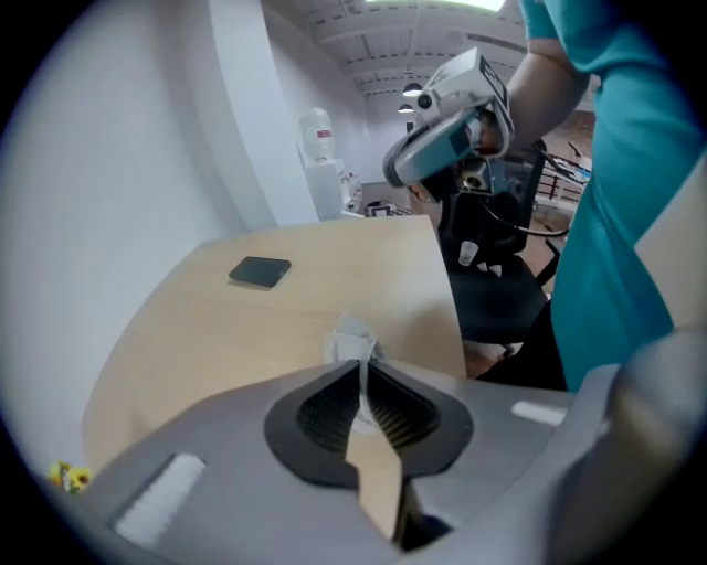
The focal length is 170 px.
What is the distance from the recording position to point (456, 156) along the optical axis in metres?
0.108

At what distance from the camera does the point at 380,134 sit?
3177 mm

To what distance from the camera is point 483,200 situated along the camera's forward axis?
0.533 metres

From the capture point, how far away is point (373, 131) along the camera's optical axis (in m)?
3.154

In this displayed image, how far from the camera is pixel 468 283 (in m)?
0.591

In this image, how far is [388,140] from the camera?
324.6 cm

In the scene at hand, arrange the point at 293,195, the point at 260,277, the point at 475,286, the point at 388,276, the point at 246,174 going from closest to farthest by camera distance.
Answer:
the point at 388,276
the point at 260,277
the point at 475,286
the point at 246,174
the point at 293,195

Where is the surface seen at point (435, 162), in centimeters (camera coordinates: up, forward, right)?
(9.4, 10.9, 6.5)

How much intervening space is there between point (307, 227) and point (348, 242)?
0.170m

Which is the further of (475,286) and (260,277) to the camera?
(475,286)

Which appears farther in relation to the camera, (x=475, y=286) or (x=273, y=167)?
(x=273, y=167)

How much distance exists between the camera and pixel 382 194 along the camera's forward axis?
3096 millimetres

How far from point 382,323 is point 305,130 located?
1.588 metres

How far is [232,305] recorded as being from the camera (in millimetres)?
283

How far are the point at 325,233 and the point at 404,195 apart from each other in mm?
3069

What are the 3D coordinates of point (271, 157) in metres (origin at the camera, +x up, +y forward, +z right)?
(0.693, 0.753, -0.466)

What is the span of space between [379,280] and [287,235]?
1.060 feet

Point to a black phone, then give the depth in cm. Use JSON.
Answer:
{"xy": [261, 270], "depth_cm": 33.0}
